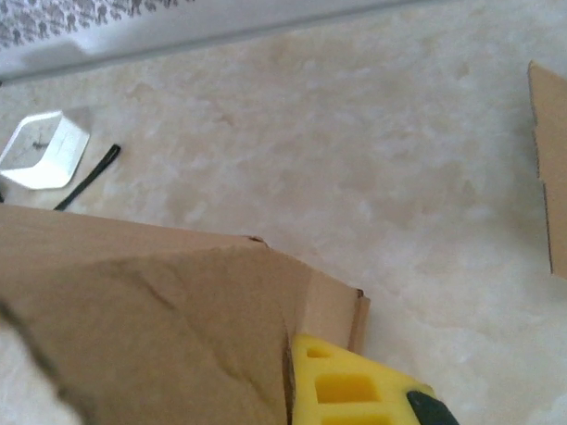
### Please determine whether pixel x=152, y=44 is closer to the camera than pixel x=197, y=102.
no

### How far does the camera sit from pixel x=429, y=10 in centimetres? Leave out the unit.
34.3

### Who is nearer to the camera, pixel x=135, y=118 or pixel x=522, y=374?
pixel x=522, y=374

### Pixel x=151, y=13 and pixel x=355, y=130: which one is nearer to the camera?
pixel x=355, y=130

### what is distance between pixel x=522, y=374 and pixel x=152, y=44
[centimetres] Leave out the unit.
54.7

### need distance pixel x=355, y=130 to pixel x=151, y=13
[centimetres] Leave out the unit.
32.5

